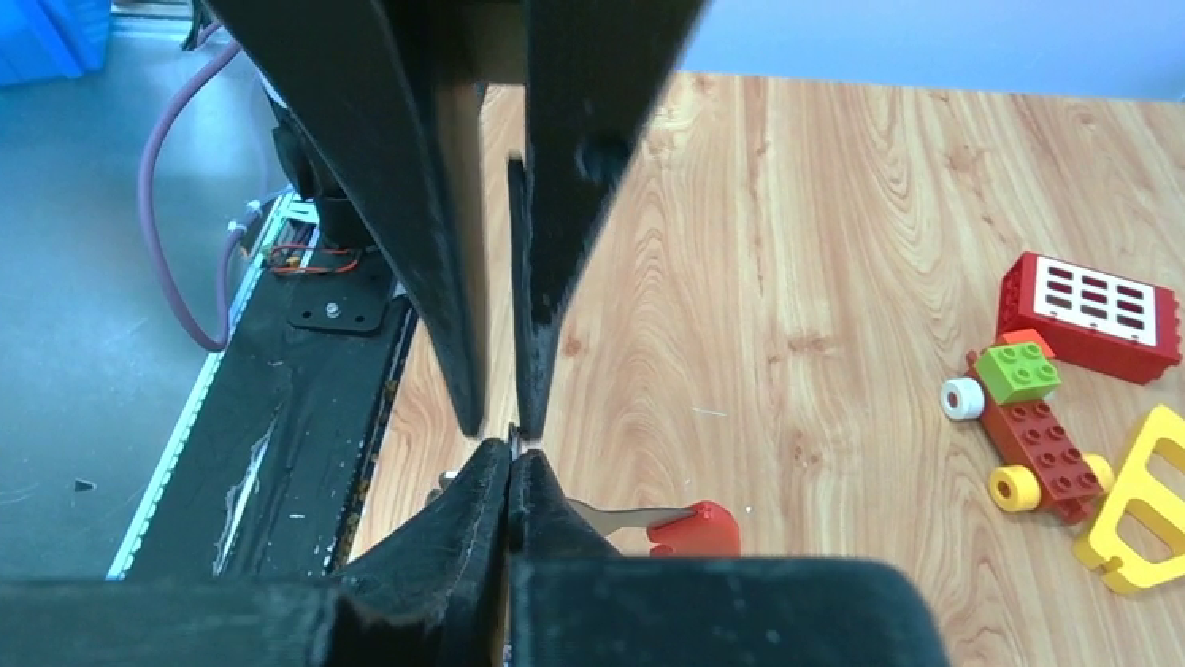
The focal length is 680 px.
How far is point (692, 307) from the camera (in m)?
0.506
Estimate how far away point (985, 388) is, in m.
0.431
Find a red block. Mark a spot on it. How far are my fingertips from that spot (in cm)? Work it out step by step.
Where the fingertips would meet: pixel (513, 460), depth ≈ 14.9 cm
Red block: pixel (1100, 316), depth ≈ 45.4 cm
Ahead = object depth - fingertip depth = 45.4 - 14.9 = 30.5 cm
Right of the fingertips ≈ 38.3 cm
Down from the fingertips ≈ -5.9 cm
Total distance = sqrt(ahead^2 + right^2 + down^2) = sqrt(30.5^2 + 38.3^2 + (-5.9)^2) = 49.3 cm
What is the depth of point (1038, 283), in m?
0.471
